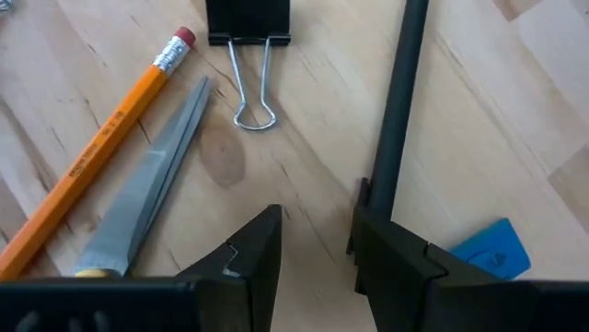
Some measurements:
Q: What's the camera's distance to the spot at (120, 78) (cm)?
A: 10.8
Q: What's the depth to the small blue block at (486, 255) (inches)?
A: 4.6
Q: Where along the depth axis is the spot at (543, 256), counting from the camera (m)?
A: 0.124
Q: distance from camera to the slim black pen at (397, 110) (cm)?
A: 11.7
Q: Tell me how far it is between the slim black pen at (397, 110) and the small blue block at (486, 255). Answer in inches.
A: 2.6
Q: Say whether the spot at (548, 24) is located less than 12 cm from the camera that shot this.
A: Nope
